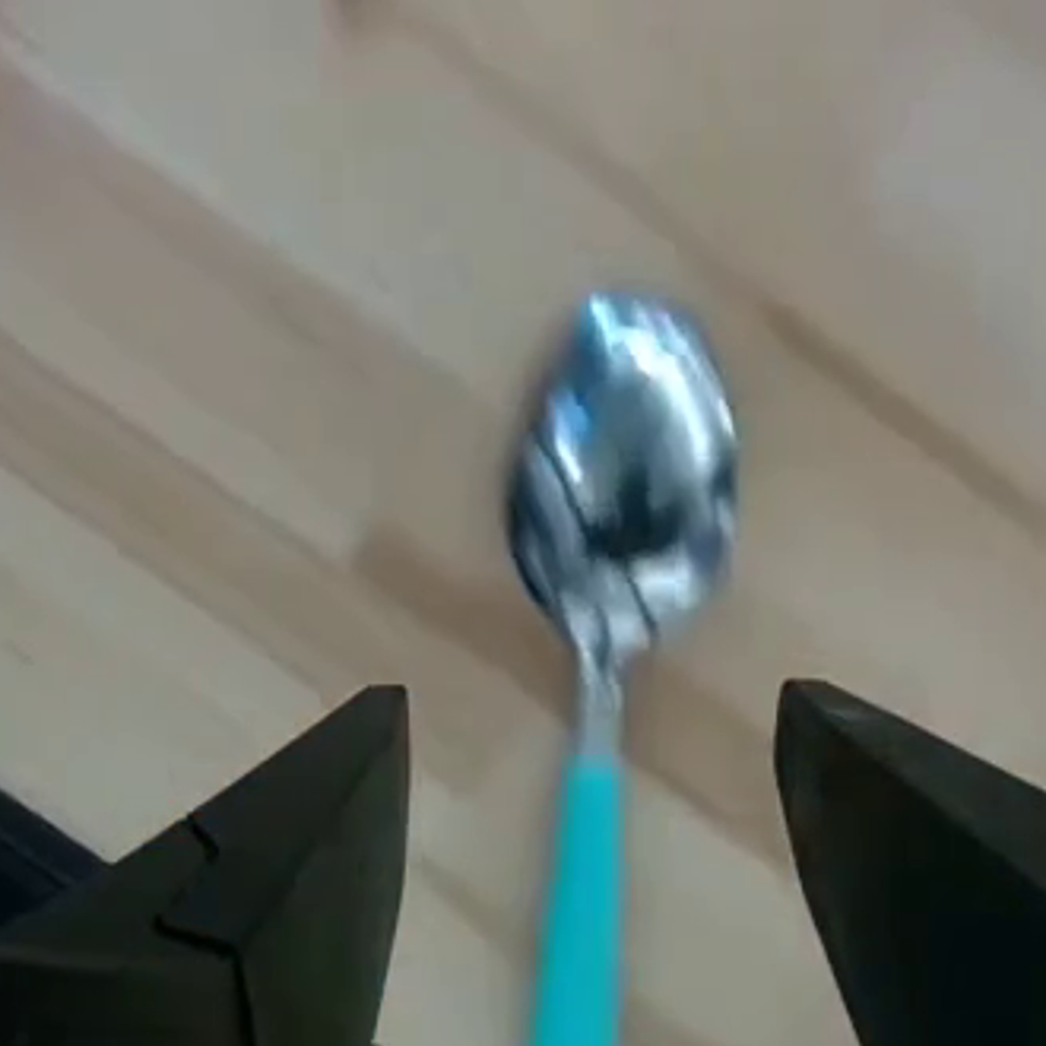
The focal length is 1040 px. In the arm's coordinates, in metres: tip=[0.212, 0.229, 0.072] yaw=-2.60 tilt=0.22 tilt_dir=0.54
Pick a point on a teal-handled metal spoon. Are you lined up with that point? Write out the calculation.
Teal-handled metal spoon: at (600, 619)
Where the gripper would land: (679, 521)
Offset right in the picture ≈ -0.013 m
Offset up in the picture ≈ -0.019 m
Picture right, in the arm's axes = (cos(yaw), sin(yaw)) = (cos(-2.60), sin(-2.60)) = (-0.857, -0.516)
Picture up, in the arm's axes = (-sin(yaw), cos(yaw)) = (0.516, -0.857)
Move = offset right × picture right + offset up × picture up = -0.013 × (-0.857, -0.516) + (-0.019) × (0.516, -0.857) = (0.001, 0.023) m
Target = tip + move = (0.212, 0.229) + (0.001, 0.023) = (0.213, 0.252) m
Distance to move = √(0.001² + 0.023²) = 0.023 m
Lined up (within 0.02 m)? 0.023 ≥ 0.02, so no
